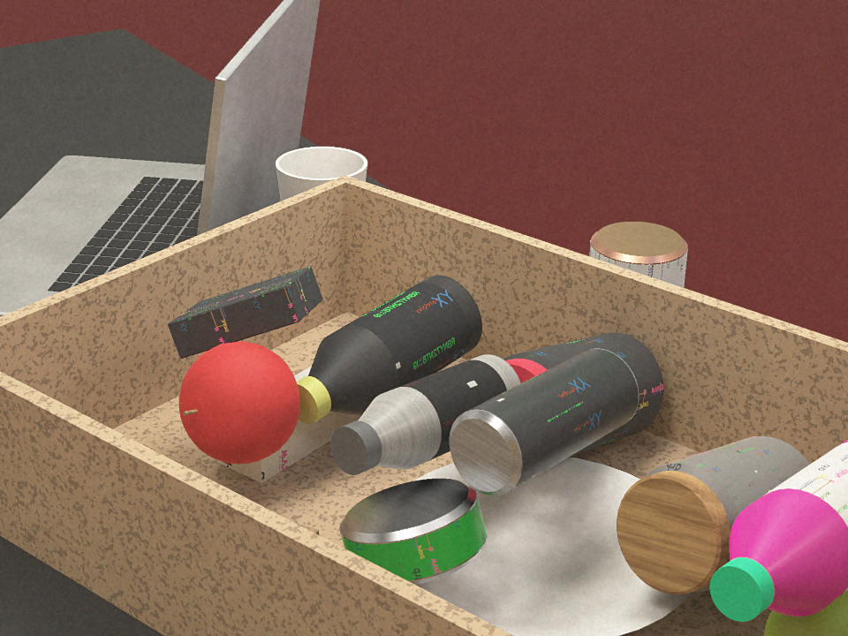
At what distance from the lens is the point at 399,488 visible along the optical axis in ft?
3.181

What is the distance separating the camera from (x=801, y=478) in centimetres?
86.4

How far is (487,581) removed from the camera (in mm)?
981

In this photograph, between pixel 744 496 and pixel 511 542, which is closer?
pixel 744 496

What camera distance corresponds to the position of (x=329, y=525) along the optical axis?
40.95 inches

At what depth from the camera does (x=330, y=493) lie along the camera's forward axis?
1074 mm

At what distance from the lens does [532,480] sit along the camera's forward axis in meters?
1.067

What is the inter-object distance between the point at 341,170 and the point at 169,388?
0.282 metres

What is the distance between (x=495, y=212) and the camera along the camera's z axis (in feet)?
10.875

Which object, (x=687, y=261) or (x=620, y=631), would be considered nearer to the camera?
(x=620, y=631)

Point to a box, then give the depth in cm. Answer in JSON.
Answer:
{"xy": [246, 312], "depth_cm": 103.4}

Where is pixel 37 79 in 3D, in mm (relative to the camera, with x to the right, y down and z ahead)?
(-459, -283, 1862)

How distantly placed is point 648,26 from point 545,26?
30.3cm

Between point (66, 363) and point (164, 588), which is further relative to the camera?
point (66, 363)

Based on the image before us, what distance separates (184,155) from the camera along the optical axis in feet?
5.413

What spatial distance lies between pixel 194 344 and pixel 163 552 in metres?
0.181

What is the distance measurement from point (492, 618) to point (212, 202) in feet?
1.442

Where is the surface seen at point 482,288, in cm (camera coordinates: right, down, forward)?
(4.5, -2.3, 121.1)
